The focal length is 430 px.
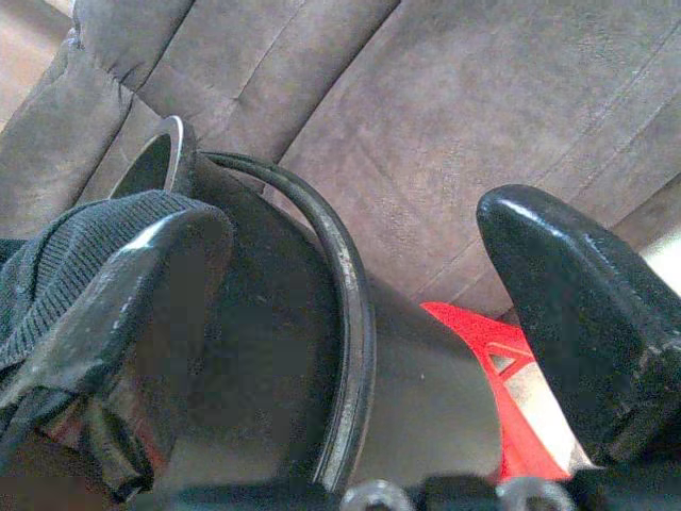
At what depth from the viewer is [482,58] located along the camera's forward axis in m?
0.49

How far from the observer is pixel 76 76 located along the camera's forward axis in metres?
0.81

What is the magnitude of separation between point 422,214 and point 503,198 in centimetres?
40.9

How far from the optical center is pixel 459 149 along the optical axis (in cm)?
49.1

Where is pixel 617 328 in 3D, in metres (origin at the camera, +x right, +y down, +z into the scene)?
(0.040, 0.012, 0.062)

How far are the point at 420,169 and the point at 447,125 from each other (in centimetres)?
6.0

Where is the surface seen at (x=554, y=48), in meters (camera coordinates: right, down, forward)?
(0.227, -0.214, 0.457)

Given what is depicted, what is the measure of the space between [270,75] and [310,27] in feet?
0.33

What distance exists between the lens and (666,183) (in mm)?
463

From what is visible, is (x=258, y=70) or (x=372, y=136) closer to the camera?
(x=372, y=136)

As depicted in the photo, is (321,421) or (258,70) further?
(258,70)

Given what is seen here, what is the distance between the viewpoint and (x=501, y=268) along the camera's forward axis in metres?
0.09

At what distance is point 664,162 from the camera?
0.44m

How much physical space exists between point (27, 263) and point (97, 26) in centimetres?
85.7

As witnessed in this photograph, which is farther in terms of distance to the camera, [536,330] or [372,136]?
[372,136]

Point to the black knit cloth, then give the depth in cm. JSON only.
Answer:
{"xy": [53, 267], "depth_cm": 10.7}

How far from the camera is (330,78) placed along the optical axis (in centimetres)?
70.7

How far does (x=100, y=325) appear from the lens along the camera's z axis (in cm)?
6.1
